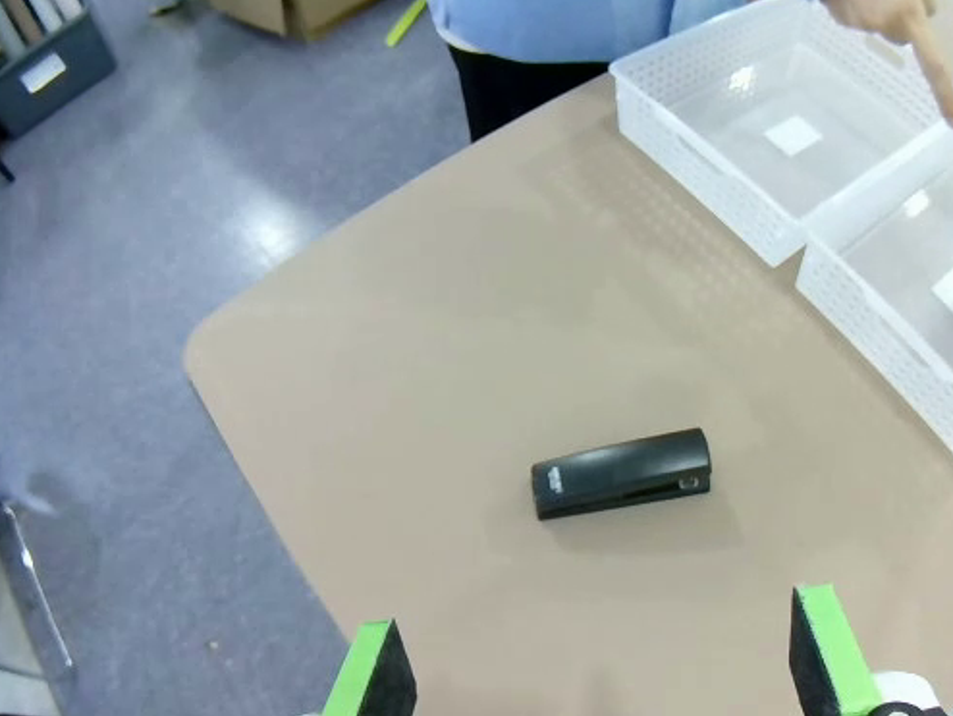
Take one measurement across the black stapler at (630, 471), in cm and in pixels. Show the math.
Real size ≈ 11.3 cm
Edges: (532, 489), (709, 458)
Apparent size = sqrt((709 - 532)^2 + (489 - 458)^2) = 180 px
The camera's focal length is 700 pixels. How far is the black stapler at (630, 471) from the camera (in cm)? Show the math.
Distance from the camera = focal length * real size / apparent size = 700 * 11.3 / 180 = 43.9 cm
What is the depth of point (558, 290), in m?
0.54
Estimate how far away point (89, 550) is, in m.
1.39
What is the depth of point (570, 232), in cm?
55.7
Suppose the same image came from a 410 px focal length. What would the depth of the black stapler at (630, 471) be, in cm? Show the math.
Distance from the camera = focal length * real size / apparent size = 410 * 11.3 / 180 = 25.7 cm
